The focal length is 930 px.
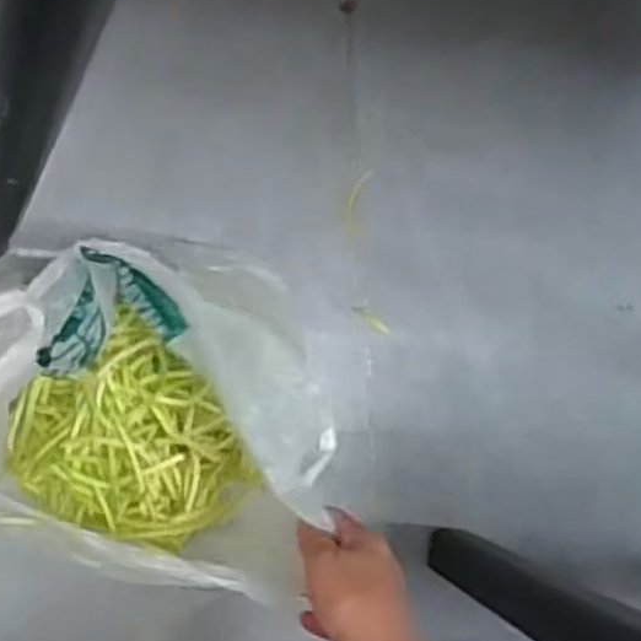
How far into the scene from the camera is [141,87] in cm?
77.9

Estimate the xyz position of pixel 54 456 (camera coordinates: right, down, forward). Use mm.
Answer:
(-186, 95, 644)

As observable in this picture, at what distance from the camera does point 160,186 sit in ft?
2.550

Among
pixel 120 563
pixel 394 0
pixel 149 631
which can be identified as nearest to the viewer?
pixel 120 563

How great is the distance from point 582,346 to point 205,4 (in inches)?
17.59

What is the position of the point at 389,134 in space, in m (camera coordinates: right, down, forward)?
(0.060, -0.162, 0.817)

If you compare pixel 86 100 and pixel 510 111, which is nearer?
pixel 86 100

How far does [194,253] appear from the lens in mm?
707

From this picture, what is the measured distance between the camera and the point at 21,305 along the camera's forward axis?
45.5 centimetres

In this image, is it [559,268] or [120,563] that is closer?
[120,563]

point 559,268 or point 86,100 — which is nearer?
point 86,100

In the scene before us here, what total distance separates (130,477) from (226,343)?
0.527ft

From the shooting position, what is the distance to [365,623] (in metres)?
0.468

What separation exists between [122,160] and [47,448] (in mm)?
260

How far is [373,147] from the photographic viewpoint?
2.663 feet

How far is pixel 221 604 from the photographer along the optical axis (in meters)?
0.758

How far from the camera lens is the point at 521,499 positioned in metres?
0.831

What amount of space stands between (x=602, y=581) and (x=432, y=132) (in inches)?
16.67

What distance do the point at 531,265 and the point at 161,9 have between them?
1.282 ft

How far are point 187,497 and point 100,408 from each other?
103mm

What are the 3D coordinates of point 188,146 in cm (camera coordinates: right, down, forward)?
(-11.2, -14.7, 78.5)

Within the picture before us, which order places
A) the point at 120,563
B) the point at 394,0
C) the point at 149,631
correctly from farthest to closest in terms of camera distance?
the point at 394,0
the point at 149,631
the point at 120,563

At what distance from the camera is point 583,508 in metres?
0.843
